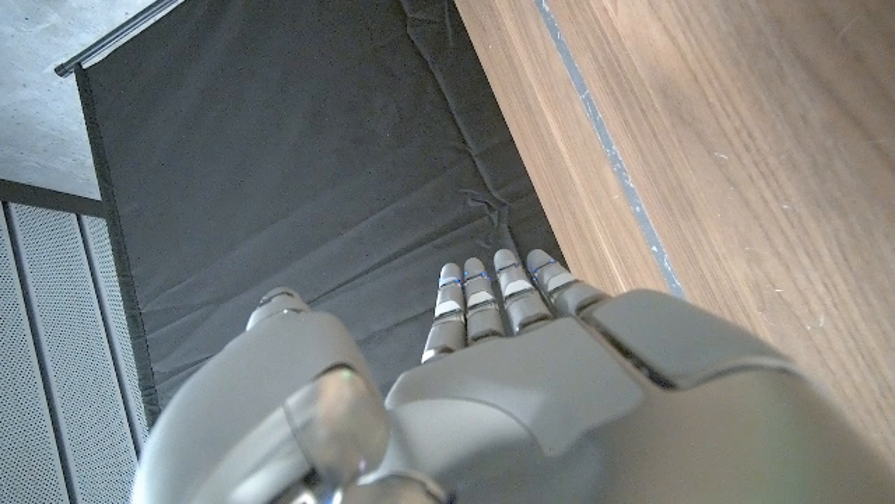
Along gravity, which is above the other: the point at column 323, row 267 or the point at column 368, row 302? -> The point at column 323, row 267
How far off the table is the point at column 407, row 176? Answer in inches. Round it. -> 8 in
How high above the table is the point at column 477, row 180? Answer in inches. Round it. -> 4 in
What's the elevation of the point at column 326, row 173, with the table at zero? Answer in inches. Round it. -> 14 in
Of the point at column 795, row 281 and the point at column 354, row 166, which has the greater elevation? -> The point at column 354, row 166
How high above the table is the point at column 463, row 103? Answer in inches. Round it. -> 2 in
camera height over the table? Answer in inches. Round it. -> 7 in
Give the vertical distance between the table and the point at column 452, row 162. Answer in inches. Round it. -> 5 in
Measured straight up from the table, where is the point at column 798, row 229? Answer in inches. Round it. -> 0 in
